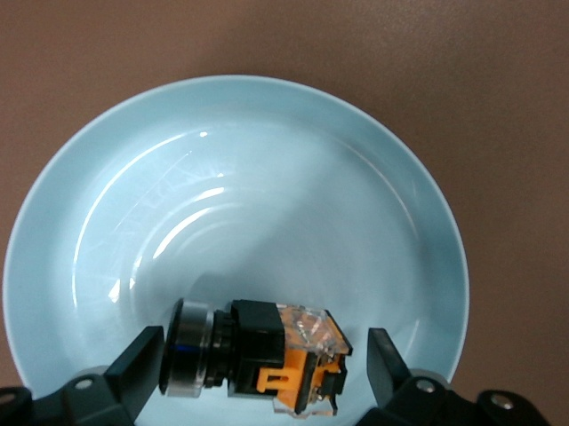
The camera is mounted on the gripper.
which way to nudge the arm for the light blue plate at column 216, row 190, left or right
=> left
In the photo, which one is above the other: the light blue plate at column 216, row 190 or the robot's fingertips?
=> the light blue plate at column 216, row 190
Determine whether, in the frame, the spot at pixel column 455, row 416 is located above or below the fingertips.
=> below
